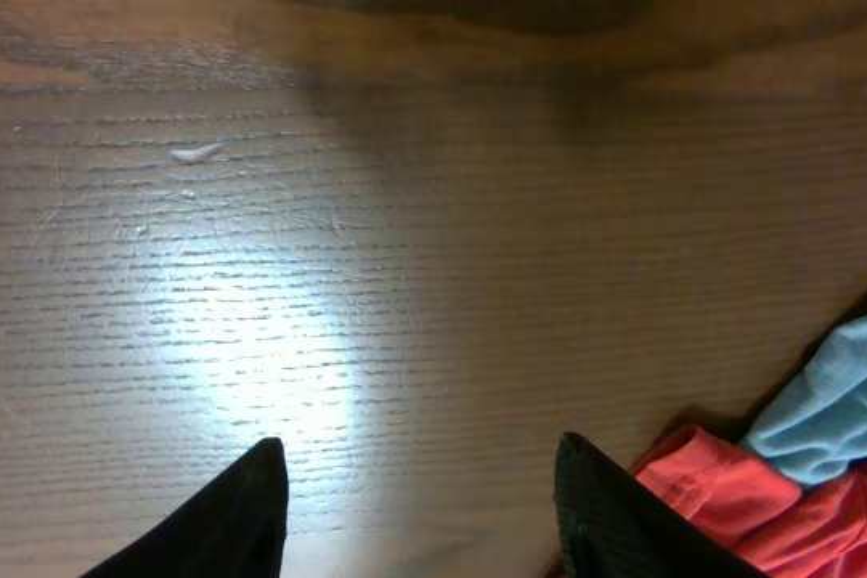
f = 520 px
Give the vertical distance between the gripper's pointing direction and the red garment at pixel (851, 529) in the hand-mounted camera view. down by 0.100 metres
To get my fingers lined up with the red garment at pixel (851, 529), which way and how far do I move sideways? right by 0.171 metres
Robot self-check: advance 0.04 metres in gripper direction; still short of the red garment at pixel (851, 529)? yes
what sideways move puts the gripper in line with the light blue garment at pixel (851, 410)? right by 0.164 metres
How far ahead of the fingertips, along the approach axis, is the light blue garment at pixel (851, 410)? 0.087 metres
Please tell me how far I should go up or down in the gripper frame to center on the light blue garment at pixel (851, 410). down by 0.052 metres
